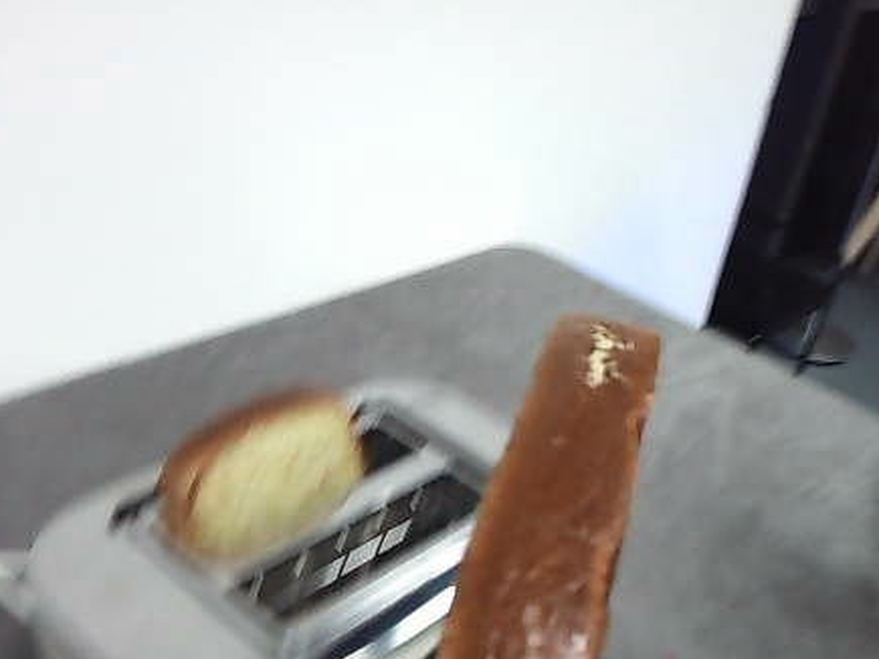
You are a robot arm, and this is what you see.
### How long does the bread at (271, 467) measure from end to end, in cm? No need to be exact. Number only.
10

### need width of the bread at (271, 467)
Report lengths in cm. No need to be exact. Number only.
6

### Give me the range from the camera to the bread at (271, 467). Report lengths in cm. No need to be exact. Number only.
42

